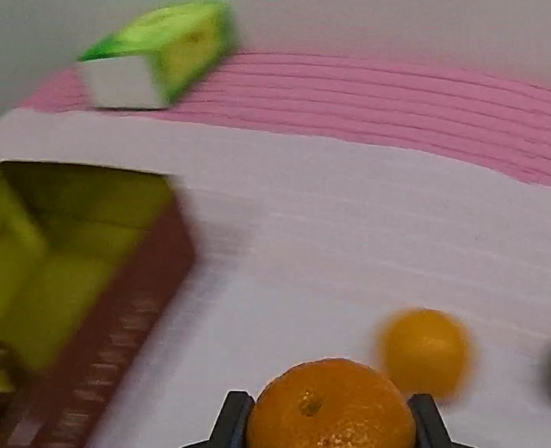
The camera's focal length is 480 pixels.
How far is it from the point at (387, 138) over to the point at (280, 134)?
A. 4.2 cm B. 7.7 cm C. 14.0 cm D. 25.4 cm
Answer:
B
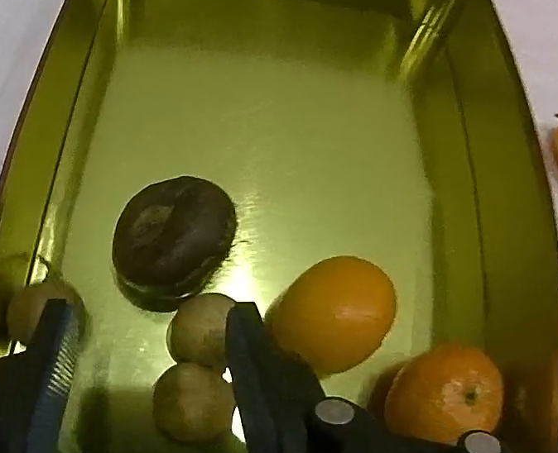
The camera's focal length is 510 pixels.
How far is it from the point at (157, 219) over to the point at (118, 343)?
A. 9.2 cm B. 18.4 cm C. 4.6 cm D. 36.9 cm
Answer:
C
